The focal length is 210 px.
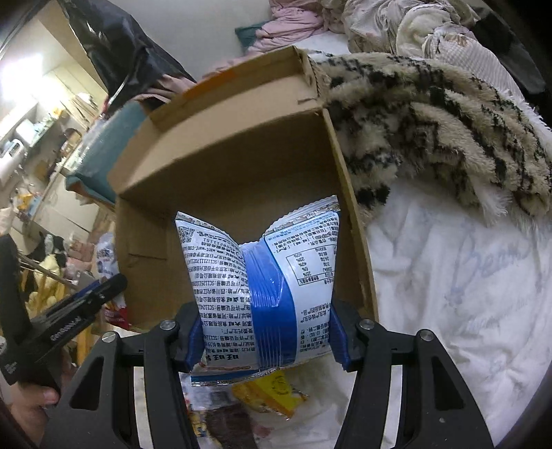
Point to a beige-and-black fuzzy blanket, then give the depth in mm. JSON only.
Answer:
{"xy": [431, 114], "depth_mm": 148}

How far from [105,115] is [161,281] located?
896 mm

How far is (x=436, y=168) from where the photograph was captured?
17.8 centimetres

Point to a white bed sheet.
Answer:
(449,276)

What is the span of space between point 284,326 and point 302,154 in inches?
7.37

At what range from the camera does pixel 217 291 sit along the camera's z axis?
3.40 inches

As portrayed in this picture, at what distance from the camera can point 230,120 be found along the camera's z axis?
0.206m

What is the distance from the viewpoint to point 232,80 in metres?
0.274

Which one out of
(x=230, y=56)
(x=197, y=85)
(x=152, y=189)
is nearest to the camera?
(x=152, y=189)

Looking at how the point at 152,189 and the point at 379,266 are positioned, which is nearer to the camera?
the point at 379,266

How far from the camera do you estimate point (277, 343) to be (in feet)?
0.280

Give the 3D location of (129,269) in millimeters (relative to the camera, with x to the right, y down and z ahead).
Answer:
(-185, 53, 239)

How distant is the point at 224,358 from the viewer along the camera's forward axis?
8.2 centimetres

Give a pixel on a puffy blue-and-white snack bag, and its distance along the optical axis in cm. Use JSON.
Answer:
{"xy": [262, 283], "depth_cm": 9.3}

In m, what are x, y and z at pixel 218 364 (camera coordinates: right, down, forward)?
(-0.023, 0.062, 0.082)

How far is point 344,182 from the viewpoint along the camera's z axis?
147mm

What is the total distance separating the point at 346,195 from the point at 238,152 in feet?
0.380

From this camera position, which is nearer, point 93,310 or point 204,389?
point 93,310

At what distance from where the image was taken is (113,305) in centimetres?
17.3
